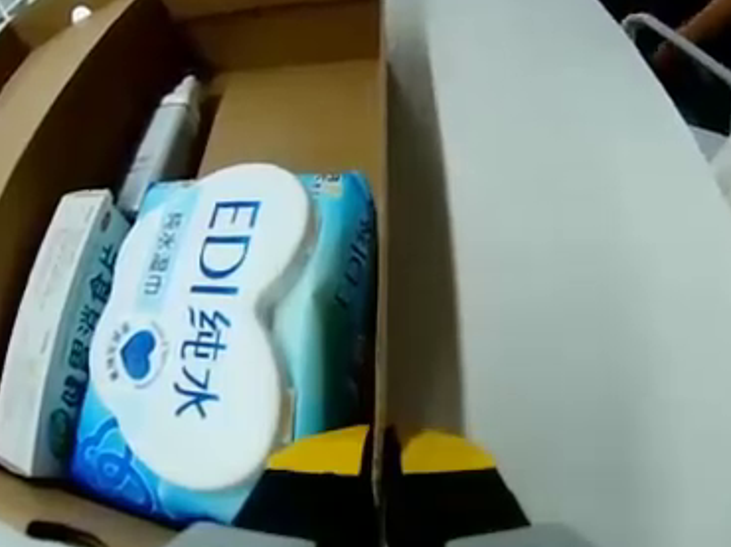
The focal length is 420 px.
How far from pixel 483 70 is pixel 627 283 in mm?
174

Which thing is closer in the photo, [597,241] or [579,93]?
[597,241]

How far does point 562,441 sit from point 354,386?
0.313 feet

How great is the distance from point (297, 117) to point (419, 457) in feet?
0.683

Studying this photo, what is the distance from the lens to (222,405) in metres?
0.106

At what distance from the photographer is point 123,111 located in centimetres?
19.1

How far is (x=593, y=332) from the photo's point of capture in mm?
173

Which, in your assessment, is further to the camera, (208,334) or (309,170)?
(309,170)

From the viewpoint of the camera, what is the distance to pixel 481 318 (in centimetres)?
18.2

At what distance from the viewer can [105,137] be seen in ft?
0.588

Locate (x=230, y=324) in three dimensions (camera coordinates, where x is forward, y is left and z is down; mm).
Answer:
(117, 39, 15)

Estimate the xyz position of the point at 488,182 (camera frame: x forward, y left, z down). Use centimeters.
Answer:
(21.4, -6.7, -4.8)

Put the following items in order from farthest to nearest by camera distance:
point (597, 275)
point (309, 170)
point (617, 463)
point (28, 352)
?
1. point (309, 170)
2. point (597, 275)
3. point (617, 463)
4. point (28, 352)

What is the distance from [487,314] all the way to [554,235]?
5.8 cm

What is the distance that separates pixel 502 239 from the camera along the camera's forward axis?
0.198m

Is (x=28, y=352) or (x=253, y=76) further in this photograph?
(x=253, y=76)

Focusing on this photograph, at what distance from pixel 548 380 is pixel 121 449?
0.168m

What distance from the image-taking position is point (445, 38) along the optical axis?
0.278 metres

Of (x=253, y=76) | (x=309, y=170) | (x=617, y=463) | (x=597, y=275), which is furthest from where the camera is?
(x=253, y=76)

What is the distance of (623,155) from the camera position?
0.217 meters

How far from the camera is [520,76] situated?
0.253 m

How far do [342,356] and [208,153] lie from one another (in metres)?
0.164

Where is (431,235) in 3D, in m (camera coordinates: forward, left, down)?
(0.202, -0.032, -0.018)
